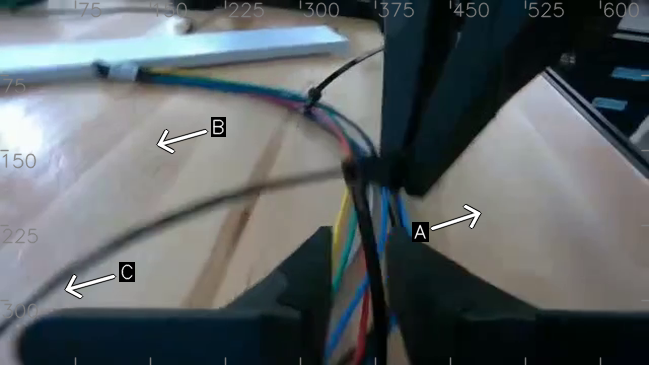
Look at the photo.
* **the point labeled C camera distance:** 0.11 m
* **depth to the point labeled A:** 0.17 m
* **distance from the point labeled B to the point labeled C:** 0.09 m
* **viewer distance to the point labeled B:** 0.19 m
